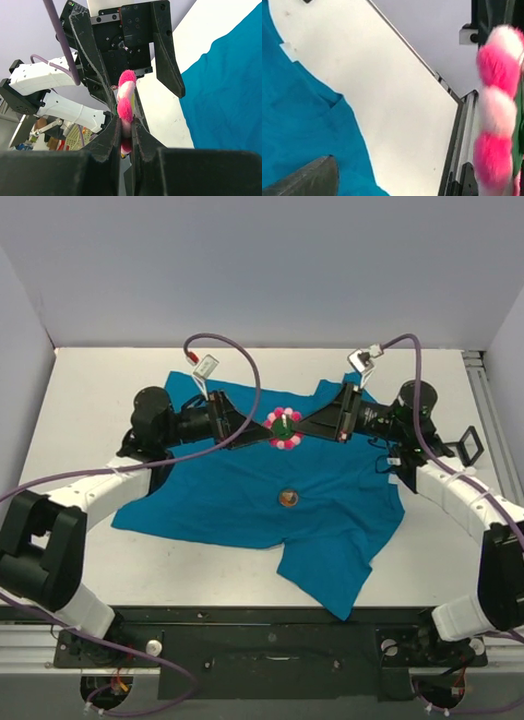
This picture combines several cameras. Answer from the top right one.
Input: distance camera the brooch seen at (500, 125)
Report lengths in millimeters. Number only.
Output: 122
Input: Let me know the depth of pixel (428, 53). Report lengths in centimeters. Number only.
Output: 80.4
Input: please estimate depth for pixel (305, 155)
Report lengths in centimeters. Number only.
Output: 43.0
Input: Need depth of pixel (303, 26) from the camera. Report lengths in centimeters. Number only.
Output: 54.3
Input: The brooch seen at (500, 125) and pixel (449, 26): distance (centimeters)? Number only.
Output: 65.7
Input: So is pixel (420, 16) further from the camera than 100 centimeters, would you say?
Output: no
